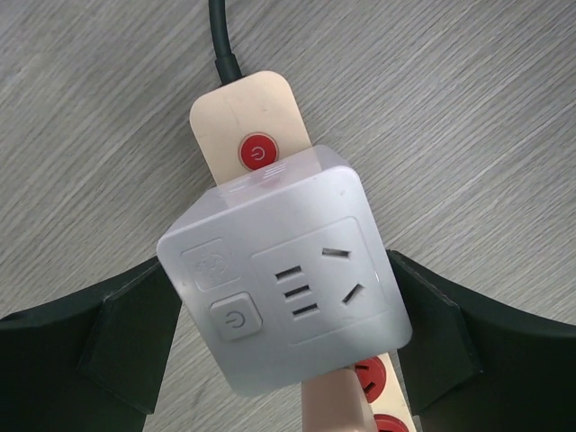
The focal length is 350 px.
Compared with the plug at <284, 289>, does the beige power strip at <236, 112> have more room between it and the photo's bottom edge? yes
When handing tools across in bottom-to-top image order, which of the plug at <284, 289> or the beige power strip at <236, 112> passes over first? the plug
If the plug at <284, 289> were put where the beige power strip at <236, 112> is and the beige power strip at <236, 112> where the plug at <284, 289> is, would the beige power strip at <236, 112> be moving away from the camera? no
